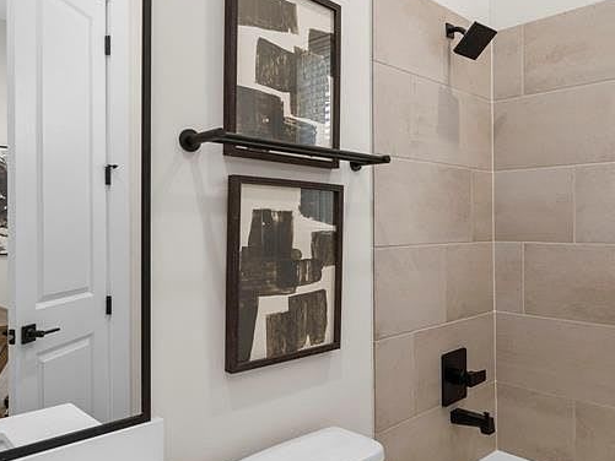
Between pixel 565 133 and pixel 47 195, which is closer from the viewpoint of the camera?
pixel 47 195

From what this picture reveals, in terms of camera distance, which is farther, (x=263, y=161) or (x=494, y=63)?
(x=494, y=63)

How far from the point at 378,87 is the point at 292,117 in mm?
388

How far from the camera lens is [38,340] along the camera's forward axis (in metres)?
1.04

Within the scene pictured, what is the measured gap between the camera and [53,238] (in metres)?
1.05

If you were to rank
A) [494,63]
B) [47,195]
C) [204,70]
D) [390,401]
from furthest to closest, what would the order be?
[494,63] → [390,401] → [204,70] → [47,195]

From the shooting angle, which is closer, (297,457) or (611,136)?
(297,457)

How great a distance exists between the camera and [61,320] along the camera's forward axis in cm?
108

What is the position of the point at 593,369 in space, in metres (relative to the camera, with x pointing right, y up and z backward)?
(0.97, -0.47, -1.84)

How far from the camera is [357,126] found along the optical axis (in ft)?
5.33

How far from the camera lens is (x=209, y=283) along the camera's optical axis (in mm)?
1284

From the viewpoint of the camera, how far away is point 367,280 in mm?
1660

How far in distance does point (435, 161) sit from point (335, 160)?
0.49 metres

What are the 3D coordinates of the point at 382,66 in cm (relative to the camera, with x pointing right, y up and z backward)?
(23, 50, -169)

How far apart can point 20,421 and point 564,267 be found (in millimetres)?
1660

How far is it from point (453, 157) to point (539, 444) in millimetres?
1080

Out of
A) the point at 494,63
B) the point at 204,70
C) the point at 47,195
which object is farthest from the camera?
the point at 494,63

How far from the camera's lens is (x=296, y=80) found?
4.69 ft

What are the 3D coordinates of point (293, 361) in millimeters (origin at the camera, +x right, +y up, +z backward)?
(-31, -337, -1458)

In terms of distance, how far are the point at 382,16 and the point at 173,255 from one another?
99 cm

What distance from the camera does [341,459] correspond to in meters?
1.32

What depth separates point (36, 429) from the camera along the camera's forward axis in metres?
1.02

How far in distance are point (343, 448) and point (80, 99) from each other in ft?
3.20
